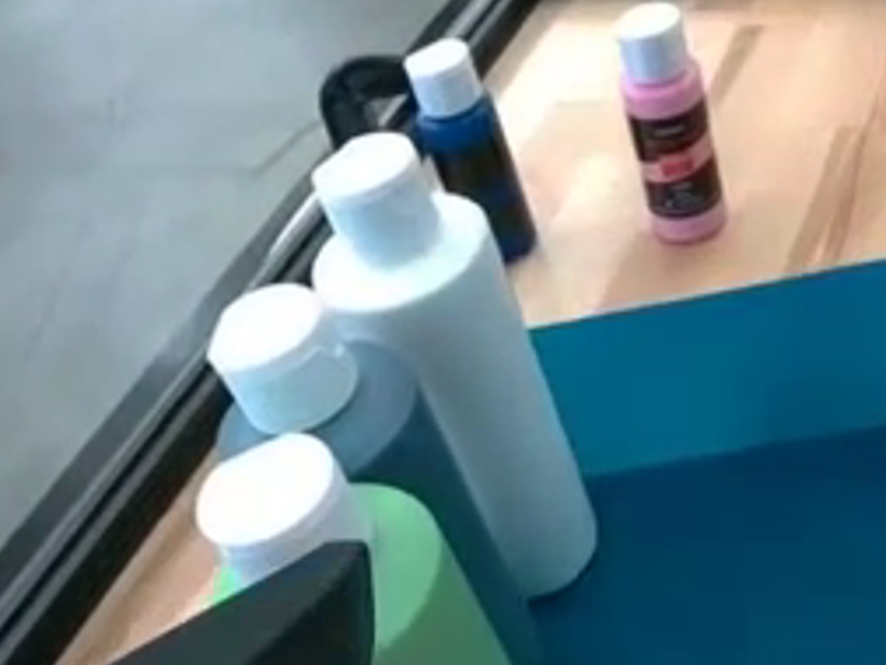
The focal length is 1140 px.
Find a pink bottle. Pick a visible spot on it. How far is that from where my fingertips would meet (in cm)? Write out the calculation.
Where the fingertips would meet: pixel (692, 593), depth ≈ 11.0 cm
Pink bottle: pixel (663, 124), depth ≈ 46.2 cm
Forward = object depth − fingertip depth = 46.2 − 11.0 = 35.2 cm
Right of the fingertips ≈ 2.1 cm
Down from the fingertips ≈ -12.9 cm
Total distance = √(forward² + right² + down²) = √(35.2² + 2.1² + (-12.9)²) = 37.5 cm
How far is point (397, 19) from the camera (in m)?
2.85
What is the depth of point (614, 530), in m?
0.40
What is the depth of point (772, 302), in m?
0.37
